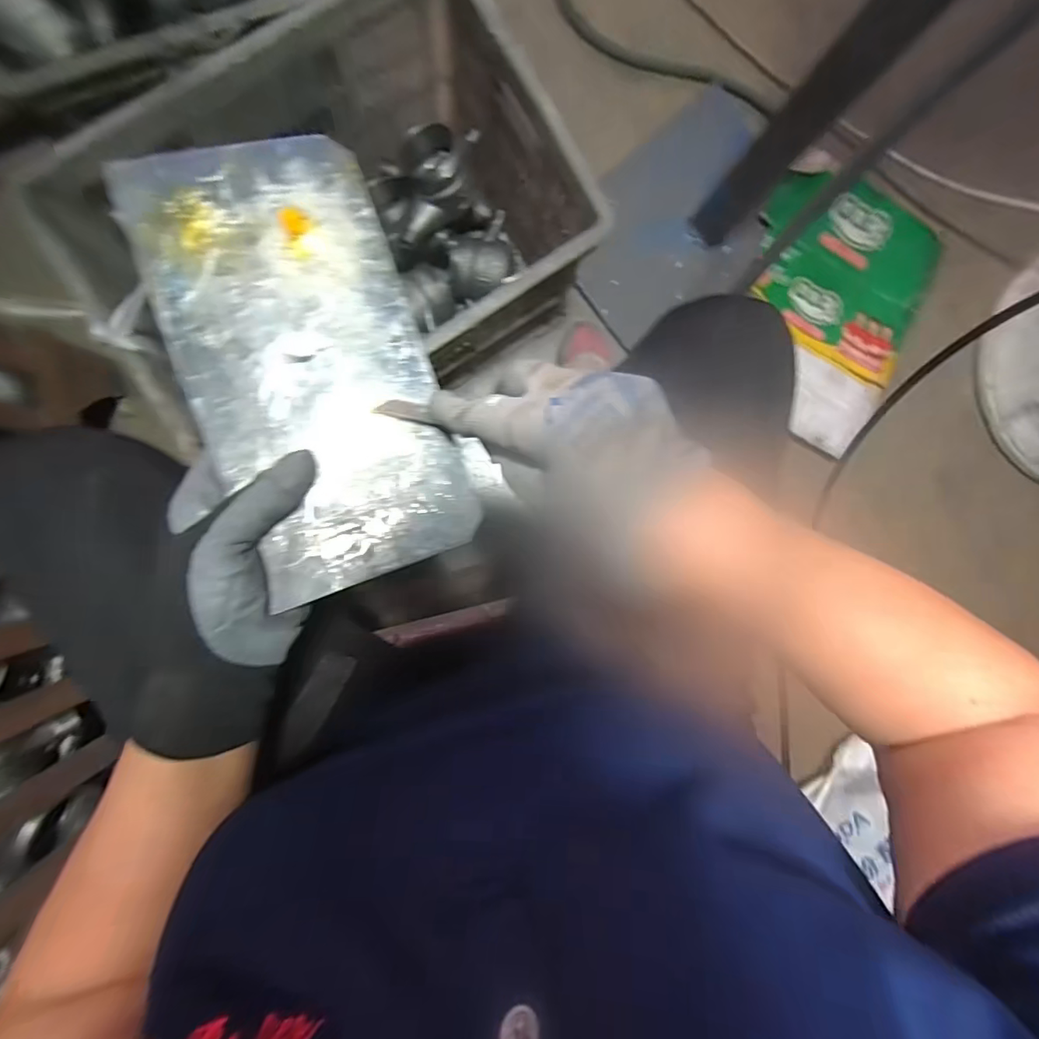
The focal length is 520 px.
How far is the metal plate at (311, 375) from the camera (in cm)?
27.0
